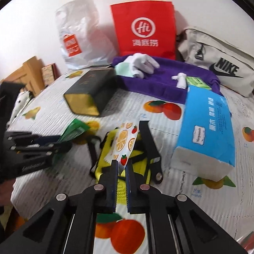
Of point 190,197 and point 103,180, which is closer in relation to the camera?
point 103,180

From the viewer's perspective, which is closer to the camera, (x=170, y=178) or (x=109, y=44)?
(x=170, y=178)

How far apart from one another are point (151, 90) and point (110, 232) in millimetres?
284

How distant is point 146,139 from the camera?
0.552 feet

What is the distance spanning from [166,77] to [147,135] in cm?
25.2

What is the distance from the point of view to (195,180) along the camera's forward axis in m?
0.143

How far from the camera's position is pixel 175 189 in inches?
5.50

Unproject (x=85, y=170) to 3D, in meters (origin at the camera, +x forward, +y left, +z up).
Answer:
(0.172, 0.065, -0.068)

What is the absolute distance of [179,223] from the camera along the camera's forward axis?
45 mm

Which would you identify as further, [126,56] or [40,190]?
[126,56]

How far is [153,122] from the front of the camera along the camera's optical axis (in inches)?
8.94

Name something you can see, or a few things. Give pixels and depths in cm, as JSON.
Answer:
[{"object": "yellow pouch", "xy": [101, 159], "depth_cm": 15.7}, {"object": "fruit-print sachet", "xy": [124, 141], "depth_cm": 13.9}]

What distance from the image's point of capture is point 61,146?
17.6 cm

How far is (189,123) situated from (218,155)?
2.25 inches

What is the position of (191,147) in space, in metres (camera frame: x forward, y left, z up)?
(0.121, -0.074, -0.022)

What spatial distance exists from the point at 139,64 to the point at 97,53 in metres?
0.216

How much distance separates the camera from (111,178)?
0.085 metres

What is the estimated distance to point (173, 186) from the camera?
0.470 feet
